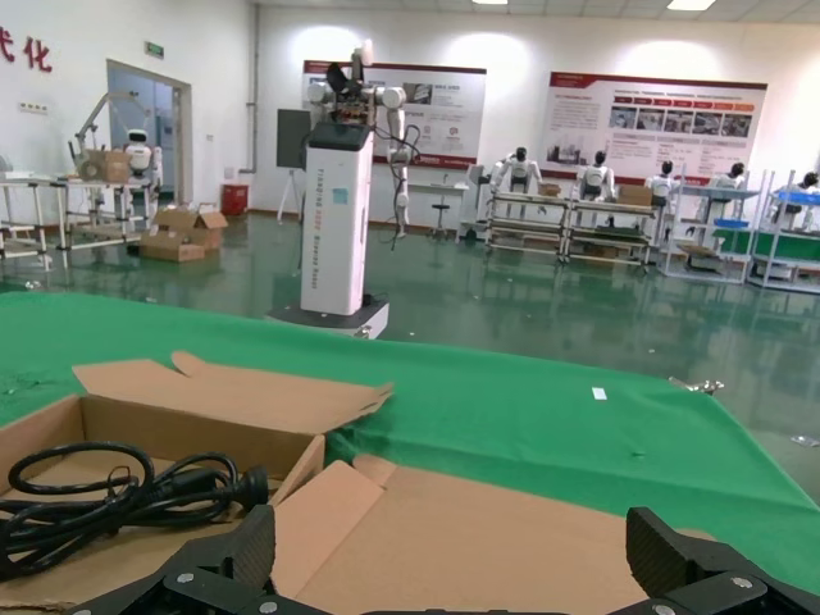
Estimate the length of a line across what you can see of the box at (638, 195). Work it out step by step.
Real size ≈ 33.9 cm
Opposite edges: (619, 194), (651, 197)
Apparent size = sqrt((651 - 619)^2 + (197 - 194)^2) = 32 px
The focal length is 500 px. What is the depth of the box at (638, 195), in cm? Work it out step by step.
Depth = focal length * real size / apparent size = 500 * 33.9 / 32 = 529.7 cm
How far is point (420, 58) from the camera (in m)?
6.167
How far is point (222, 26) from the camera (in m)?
6.280
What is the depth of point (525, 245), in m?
5.967
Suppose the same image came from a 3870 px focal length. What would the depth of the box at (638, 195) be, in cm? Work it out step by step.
Depth = focal length * real size / apparent size = 3870 * 33.9 / 32 = 4099.8 cm
